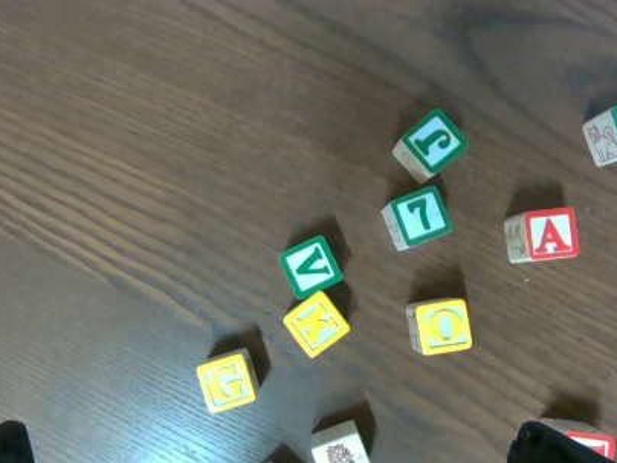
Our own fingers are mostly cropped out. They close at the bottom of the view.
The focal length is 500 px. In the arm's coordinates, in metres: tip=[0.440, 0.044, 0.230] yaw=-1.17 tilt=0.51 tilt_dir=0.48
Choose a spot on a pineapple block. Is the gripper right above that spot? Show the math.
Pineapple block: at (339, 451)
Spot straight below the gripper: (278, 344)
Error right in the picture ~ 0.037 m
Error up in the picture ~ -0.060 m
Picture right, in the arm's axes = (cos(yaw), sin(yaw)) = (cos(-1.17), sin(-1.17)) = (0.390, -0.921)
Picture up, in the arm's axes = (-sin(yaw), cos(yaw)) = (0.921, 0.390)
Move = error right * picture right + error up * picture up = 0.037 * (0.390, -0.921) + (-0.060) * (0.921, 0.390) = (-0.041, -0.057) m
Goal = tip + move = (0.440, 0.044) + (-0.041, -0.057) = (0.399, -0.013) m
Length of the move = sqrt((-0.041)**2 + (-0.057)**2) = 0.070 m
Lined up (within 0.02 m)? 0.070 >= 0.02, so no
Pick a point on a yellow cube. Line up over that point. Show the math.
Yellow cube: at (318, 327)
Spot straight below the gripper: (278, 344)
Error right in the picture ~ 0.024 m
Error up in the picture ~ 0.013 m
Picture right, in the arm's axes = (cos(yaw), sin(yaw)) = (cos(-1.17), sin(-1.17)) = (0.390, -0.921)
Picture up, in the arm's axes = (-sin(yaw), cos(yaw)) = (0.921, 0.390)
Move = error right * picture right + error up * picture up = 0.024 * (0.390, -0.921) + 0.013 * (0.921, 0.390) = (0.021, -0.017) m
Goal = tip + move = (0.440, 0.044) + (0.021, -0.017) = (0.461, 0.027) m
Length of the move = sqrt(0.021**2 + (-0.017)**2) = 0.027 m
Lined up before moving (within 0.02 m)? 0.027 >= 0.02, so no
